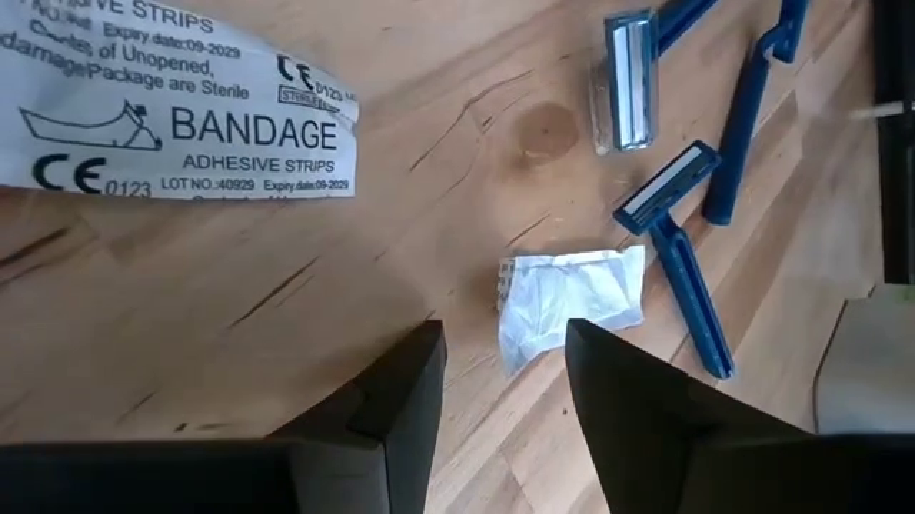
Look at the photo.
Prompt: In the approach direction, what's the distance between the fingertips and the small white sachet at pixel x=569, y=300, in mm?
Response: About 12 mm, forward only.

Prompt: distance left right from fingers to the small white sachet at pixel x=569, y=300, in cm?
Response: About 1.6 cm right.

